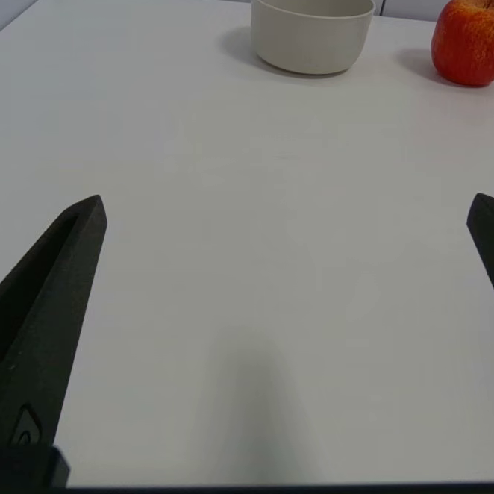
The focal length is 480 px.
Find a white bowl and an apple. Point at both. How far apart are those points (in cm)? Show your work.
White bowl: at (307, 33), depth ≈ 39.8 cm
Apple: at (480, 32), depth ≈ 41.1 cm
Offset across the image ≈ 15.0 cm
Depth offset = 41.1 - 39.8 = 1.3 cm
Total distance = √(offset across the image² + depth offset²) = √(15.0² + 1.3²) = 15.1 cm
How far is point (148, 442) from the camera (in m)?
0.178
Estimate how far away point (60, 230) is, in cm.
10.4
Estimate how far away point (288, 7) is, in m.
0.476
